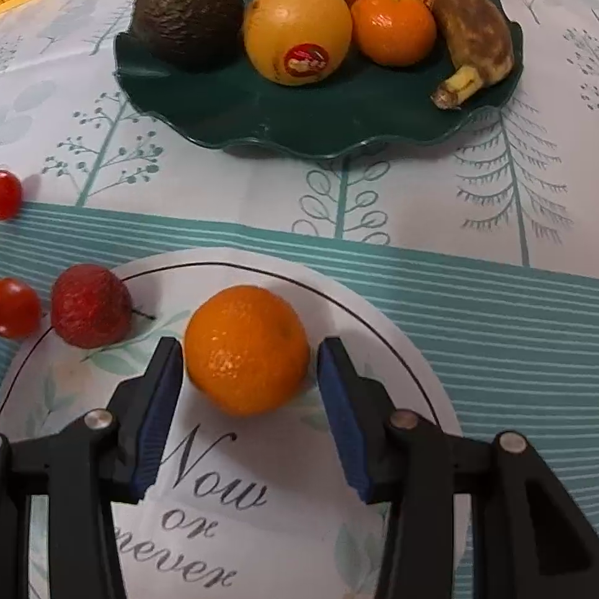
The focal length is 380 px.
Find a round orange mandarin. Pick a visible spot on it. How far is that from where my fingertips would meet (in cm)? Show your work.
Where the fingertips would meet: at (252, 352), depth ≈ 12.9 cm
Round orange mandarin: at (246, 349), depth ≈ 10.2 cm
Forward = object depth - fingertip depth = 10.2 - 12.9 = -2.7 cm
Right of the fingertips ≈ -0.2 cm
Down from the fingertips ≈ -0.9 cm
Straight-line distance = sqrt(forward^2 + right^2 + down^2) = sqrt((-2.7)^2 + (-0.2)^2 + (-0.9)^2) = 2.9 cm
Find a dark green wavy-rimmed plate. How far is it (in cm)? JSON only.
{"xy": [185, 100], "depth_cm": 17.9}
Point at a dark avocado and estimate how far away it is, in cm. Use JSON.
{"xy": [187, 15], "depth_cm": 15.8}
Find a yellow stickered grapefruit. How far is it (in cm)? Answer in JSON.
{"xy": [298, 30], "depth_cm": 14.3}
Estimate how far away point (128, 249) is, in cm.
16.3
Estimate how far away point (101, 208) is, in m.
0.18
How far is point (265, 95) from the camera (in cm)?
18.0
